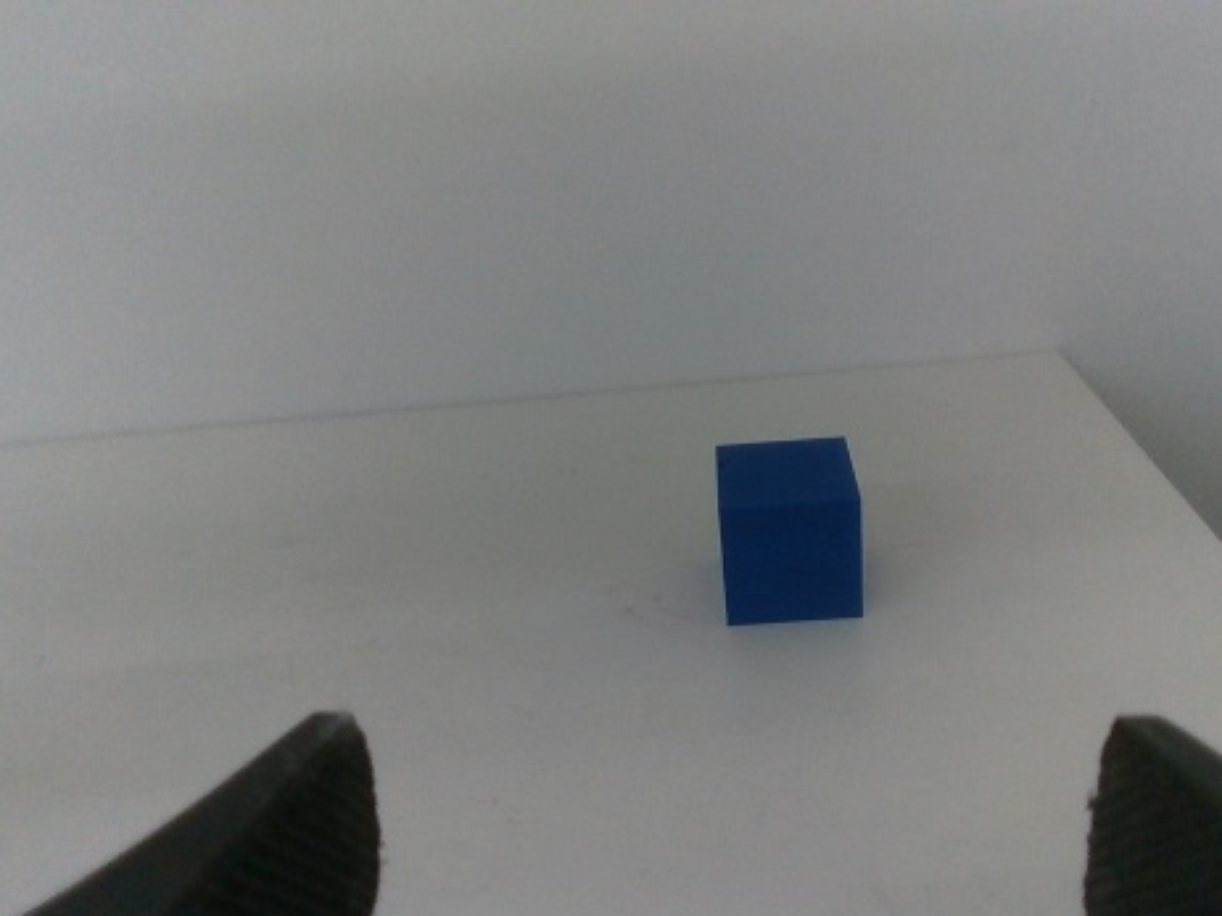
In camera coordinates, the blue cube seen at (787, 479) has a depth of 44.4 cm.
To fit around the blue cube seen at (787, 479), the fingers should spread 5.0 cm.
